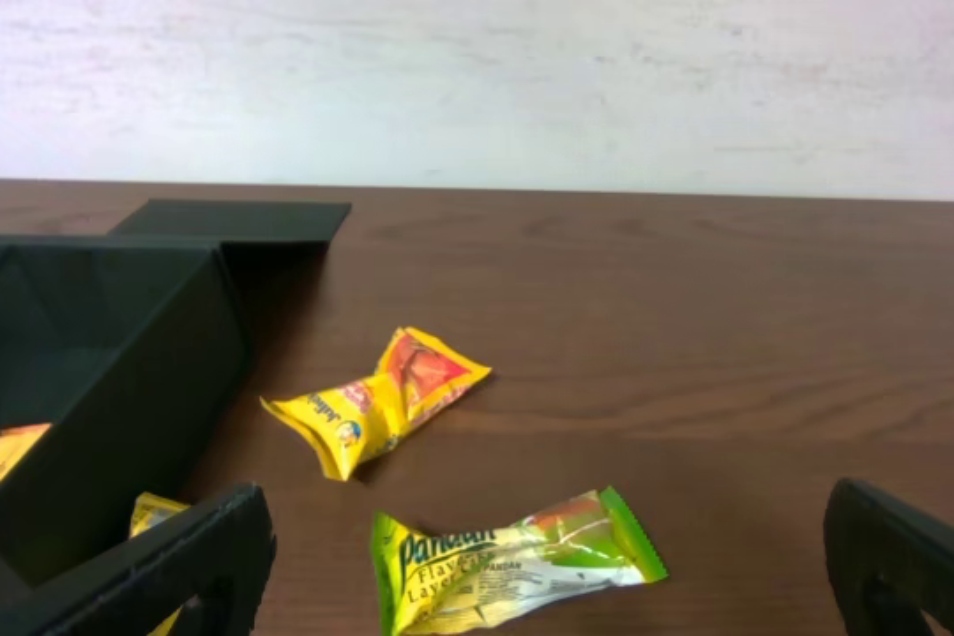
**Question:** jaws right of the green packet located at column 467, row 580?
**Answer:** Yes

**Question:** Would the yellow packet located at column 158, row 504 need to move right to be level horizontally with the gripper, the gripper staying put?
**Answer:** Yes

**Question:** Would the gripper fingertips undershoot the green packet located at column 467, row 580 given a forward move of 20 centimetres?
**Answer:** No

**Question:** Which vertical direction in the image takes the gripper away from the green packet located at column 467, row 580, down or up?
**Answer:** Up

